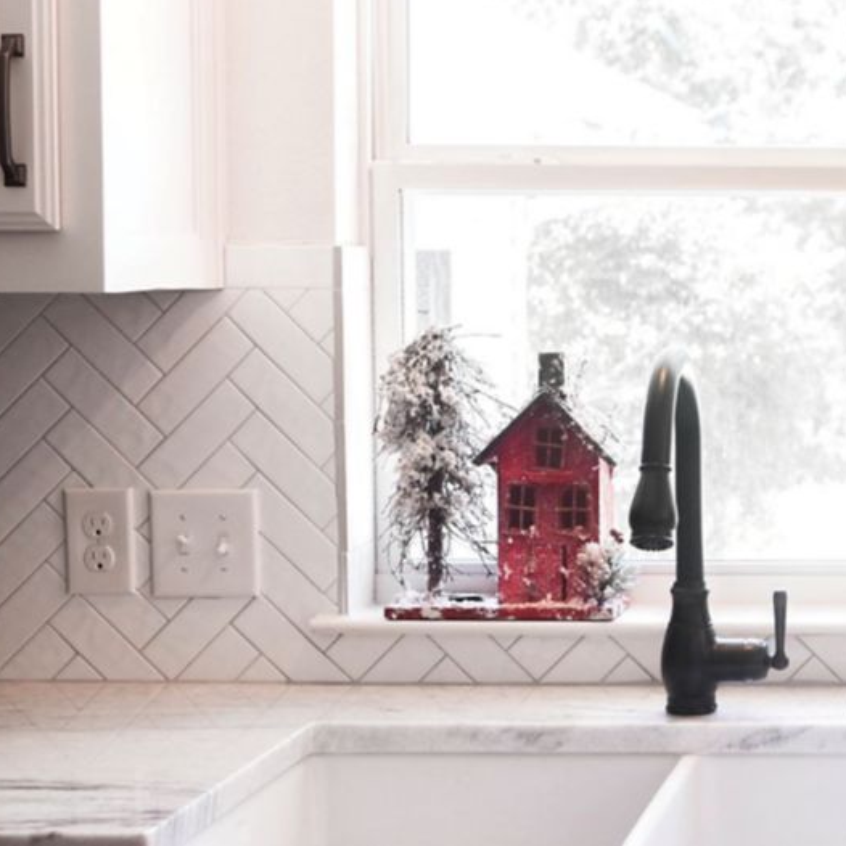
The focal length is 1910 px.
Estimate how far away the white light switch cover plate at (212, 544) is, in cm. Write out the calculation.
Edges: (150, 544), (260, 544)
Real size ≈ 13.8 cm
Size in pixels = 260 - 150 = 110 px
Depth = focal length * real size / size in pixels = 1910 * 13.8 / 110 = 239.6 cm
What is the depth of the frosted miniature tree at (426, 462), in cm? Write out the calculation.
Edges: (435, 327), (433, 596)
Real size ≈ 33.1 cm
Size in pixels = sqrt((435 - 433)^2 + (596 - 327)^2) = 269 px
Depth = focal length * real size / size in pixels = 1910 * 33.1 / 269 = 235.0 cm
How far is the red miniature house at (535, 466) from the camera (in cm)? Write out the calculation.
Edges: (539, 355), (579, 597)
Real size ≈ 30.1 cm
Size in pixels = sqrt((579 - 539)^2 + (597 - 355)^2) = 245 px
Depth = focal length * real size / size in pixels = 1910 * 30.1 / 245 = 234.7 cm
